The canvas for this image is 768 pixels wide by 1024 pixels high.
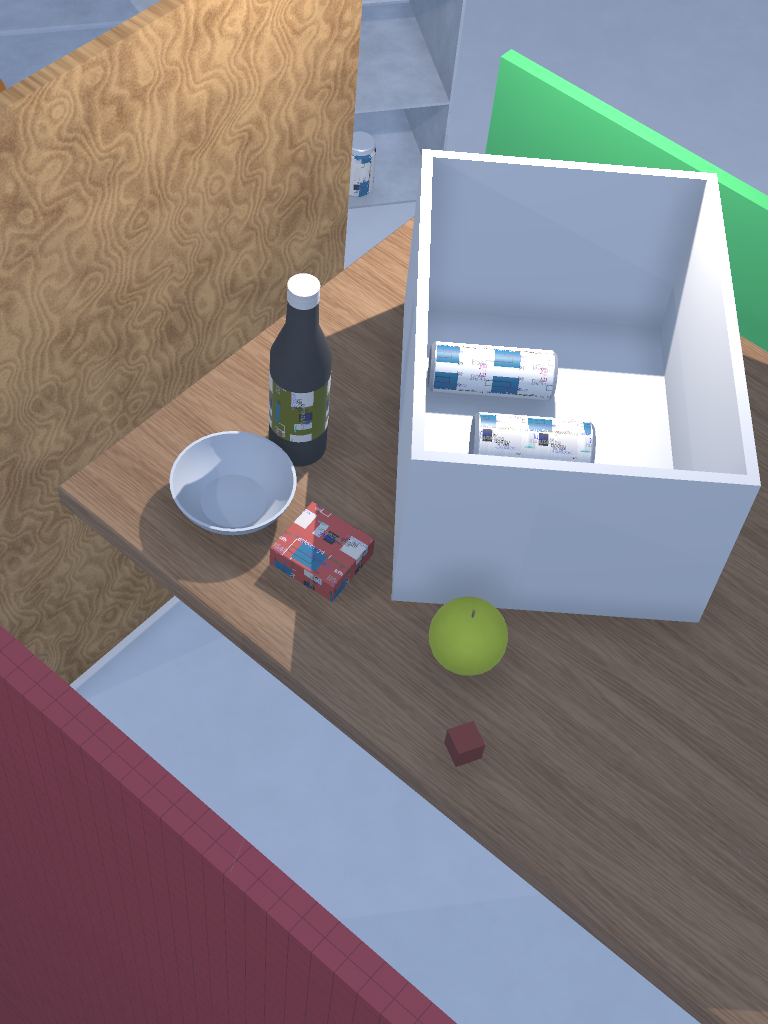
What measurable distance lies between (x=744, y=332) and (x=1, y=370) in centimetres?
84.9

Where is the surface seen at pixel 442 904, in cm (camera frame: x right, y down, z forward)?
(8.1, 54.5, 205.6)

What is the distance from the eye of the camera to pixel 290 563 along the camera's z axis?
1422mm

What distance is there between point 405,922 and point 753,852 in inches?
32.85

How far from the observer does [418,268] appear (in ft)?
4.566

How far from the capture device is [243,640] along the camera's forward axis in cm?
140.2

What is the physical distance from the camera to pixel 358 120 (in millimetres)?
3028

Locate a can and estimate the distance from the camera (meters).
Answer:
[492,370], 1.552 meters

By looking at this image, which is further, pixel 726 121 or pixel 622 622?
pixel 726 121

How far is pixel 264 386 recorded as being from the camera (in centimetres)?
158.2

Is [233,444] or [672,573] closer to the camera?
[672,573]

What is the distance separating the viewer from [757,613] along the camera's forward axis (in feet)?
4.770

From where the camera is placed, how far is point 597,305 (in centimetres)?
164.6

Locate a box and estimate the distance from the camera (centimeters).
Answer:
(321, 551), 142.6 centimeters

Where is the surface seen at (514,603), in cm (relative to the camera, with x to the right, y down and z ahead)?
(12.6, 8.8, 142.8)

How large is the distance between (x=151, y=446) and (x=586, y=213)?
0.511 metres

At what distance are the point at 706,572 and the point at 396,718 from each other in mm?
317

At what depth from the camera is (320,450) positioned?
1.518m

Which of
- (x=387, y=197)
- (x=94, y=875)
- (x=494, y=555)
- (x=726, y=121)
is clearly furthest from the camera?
(x=726, y=121)
